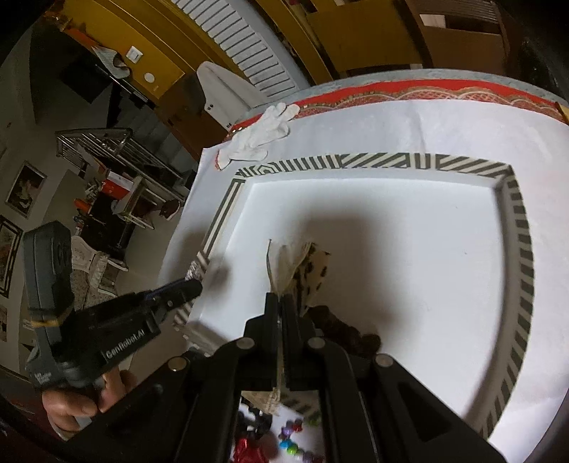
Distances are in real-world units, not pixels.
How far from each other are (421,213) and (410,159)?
0.05 metres

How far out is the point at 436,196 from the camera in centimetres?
16.0

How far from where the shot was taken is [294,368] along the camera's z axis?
7.1cm

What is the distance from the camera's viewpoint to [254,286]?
23.4cm

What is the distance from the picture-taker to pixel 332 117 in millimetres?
292

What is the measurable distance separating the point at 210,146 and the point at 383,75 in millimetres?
893

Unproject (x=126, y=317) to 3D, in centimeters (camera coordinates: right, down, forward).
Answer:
(-10.1, 5.0, 11.6)

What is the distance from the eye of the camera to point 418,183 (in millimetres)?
175

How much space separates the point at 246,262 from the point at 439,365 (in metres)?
0.23

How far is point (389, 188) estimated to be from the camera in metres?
0.19

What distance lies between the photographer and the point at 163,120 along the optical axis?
0.88m

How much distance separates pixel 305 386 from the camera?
0.07 metres

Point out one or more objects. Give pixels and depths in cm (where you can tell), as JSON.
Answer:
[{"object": "striped-rim white tray", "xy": [391, 162], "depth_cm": 17.6}, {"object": "beige leopard-print bow", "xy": [305, 270]}]

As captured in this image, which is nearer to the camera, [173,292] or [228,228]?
[173,292]

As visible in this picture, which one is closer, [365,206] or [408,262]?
[408,262]

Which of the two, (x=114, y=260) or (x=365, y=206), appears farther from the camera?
(x=114, y=260)

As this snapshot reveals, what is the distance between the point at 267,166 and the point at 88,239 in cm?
334.4

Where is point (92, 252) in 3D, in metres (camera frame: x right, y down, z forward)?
(-2.521, 0.125, 2.235)
